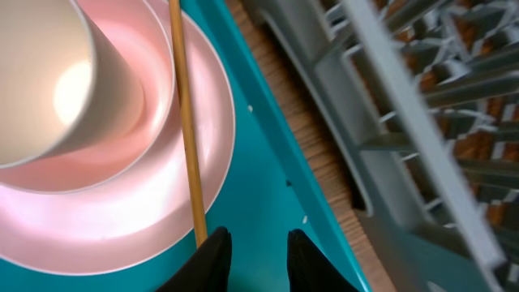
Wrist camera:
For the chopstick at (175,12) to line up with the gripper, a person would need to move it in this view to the right.
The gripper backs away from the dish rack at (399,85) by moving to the left.
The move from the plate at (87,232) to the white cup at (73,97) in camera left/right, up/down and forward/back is 0.005 m to the left, 0.091 m up and 0.007 m back.
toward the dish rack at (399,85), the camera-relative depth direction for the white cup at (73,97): closer
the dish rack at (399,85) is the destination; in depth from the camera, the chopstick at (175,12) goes closer
